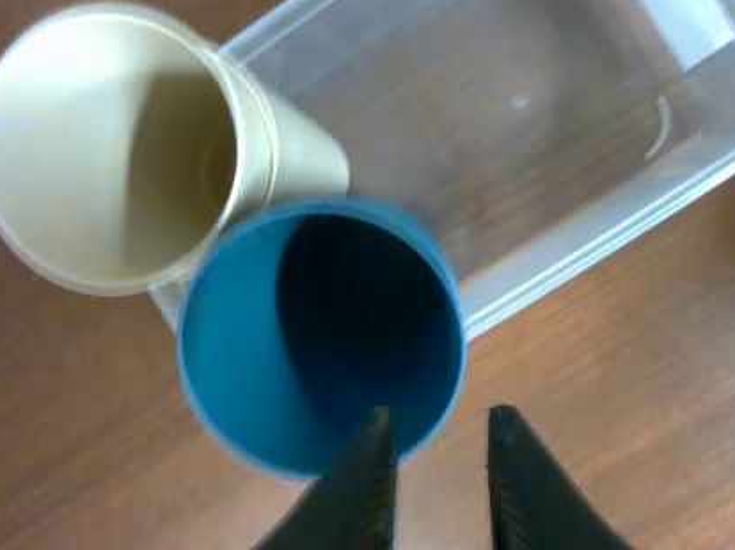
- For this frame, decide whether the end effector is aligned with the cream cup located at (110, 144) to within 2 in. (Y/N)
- N.
